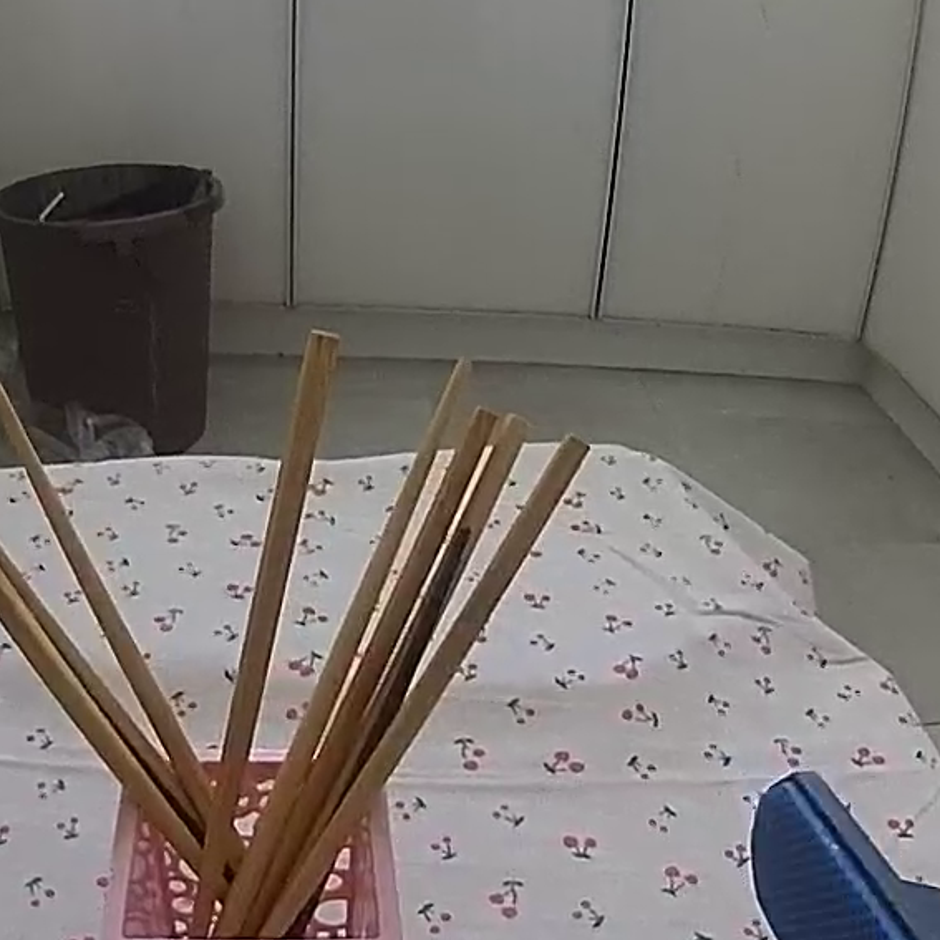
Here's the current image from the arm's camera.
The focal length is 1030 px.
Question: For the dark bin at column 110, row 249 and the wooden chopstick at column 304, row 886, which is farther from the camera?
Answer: The dark bin.

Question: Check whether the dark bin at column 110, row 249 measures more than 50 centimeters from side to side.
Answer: No.

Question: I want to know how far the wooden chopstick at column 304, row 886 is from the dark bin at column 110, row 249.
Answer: 81.8 centimeters.

